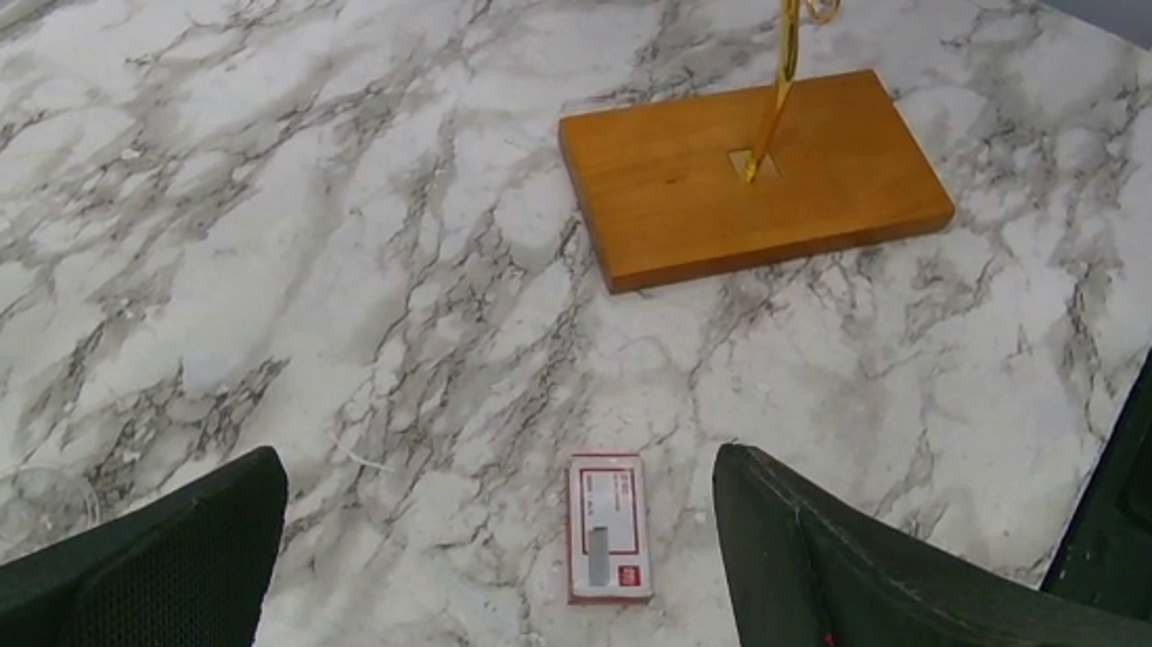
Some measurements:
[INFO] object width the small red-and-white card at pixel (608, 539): 36mm
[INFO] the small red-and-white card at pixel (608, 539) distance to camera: 387mm
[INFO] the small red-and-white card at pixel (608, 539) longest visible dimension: 70mm
